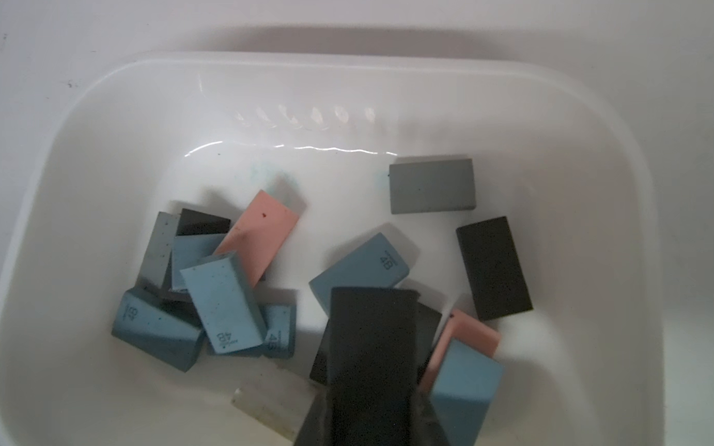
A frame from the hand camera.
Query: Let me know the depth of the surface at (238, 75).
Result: Estimated at 16.2cm.
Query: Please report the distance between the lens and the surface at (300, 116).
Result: I'd say 18.2cm.
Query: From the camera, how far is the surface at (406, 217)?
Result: Approximately 19.4cm.
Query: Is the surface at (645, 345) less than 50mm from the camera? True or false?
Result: false
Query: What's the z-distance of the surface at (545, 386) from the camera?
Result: Depth: 17.0cm.
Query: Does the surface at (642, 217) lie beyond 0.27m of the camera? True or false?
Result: false
